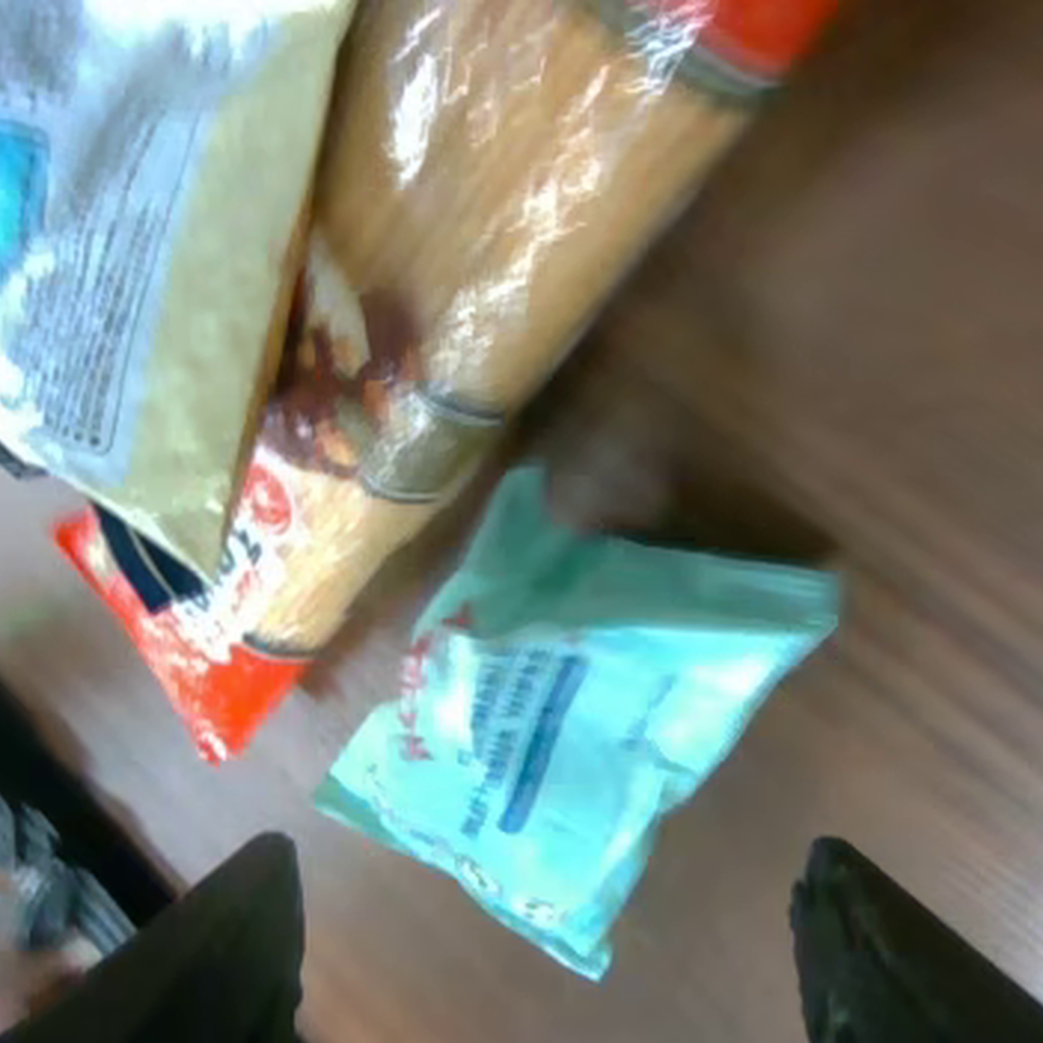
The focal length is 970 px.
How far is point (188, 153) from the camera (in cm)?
16.2
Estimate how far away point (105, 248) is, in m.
0.169
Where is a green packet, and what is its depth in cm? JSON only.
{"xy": [601, 652], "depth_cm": 17.6}
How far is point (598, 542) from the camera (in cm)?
19.1
